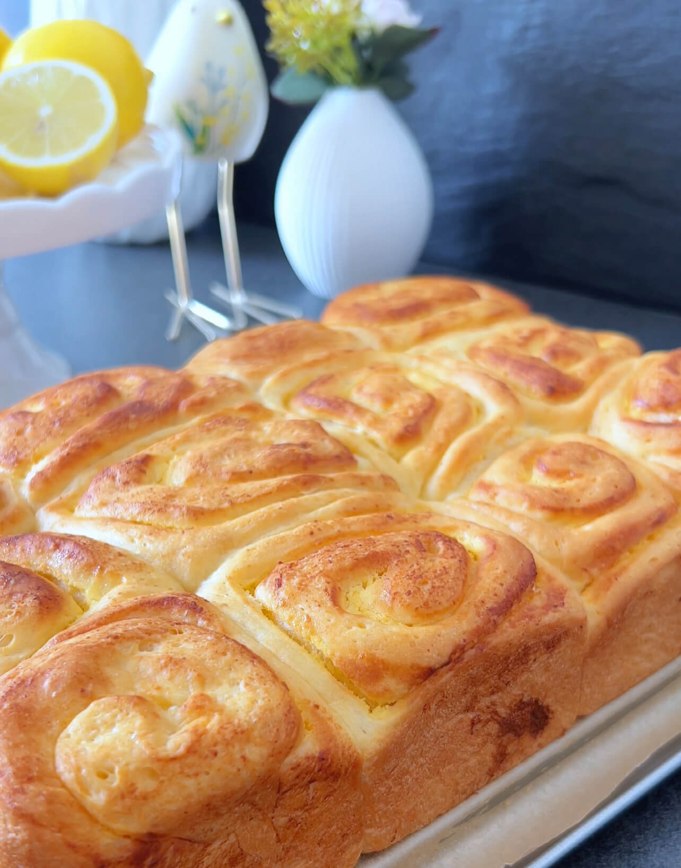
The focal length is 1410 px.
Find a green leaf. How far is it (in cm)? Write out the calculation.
Location: (396, 43)
Opposite edges: (370, 55), (436, 28)
Size in the image = sqrt((436 - 370)^2 + (55 - 28)^2) = 71 px
Physical size ≈ 4.2 cm
Depth = focal length * physical size / size in the image = 1410 * 4.2 / 71 = 83.4 cm
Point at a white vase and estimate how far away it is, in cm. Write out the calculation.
Location: (352, 194)
Opposite edges: (342, 291), (361, 89)
Size in the image = sqrt((361 - 342)^2 + (291 - 89)^2) = 203 px
Physical size ≈ 12.2 cm
Depth = focal length * physical size / size in the image = 1410 * 12.2 / 203 = 84.7 cm
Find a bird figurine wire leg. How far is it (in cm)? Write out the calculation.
Location: (235, 264)
Opposite edges: (219, 161), (259, 321)
Size in the image = sqrt((259 - 219)^2 + (321 - 161)^2) = 165 px
Physical size ≈ 10.5 cm
Depth = focal length * physical size / size in the image = 1410 * 10.5 / 165 = 89.7 cm
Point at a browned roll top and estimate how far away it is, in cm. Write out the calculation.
Location: (420, 308)
Opposite edges: (323, 315), (526, 304)
Size in the image = sqrt((526 - 323)^2 + (315 - 304)^2) = 203 px
Physical size ≈ 9.3 cm
Depth = focal length * physical size / size in the image = 1410 * 9.3 / 203 = 64.6 cm
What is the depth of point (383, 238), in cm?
85.4
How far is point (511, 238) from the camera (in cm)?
90.4
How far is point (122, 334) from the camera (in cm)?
86.2
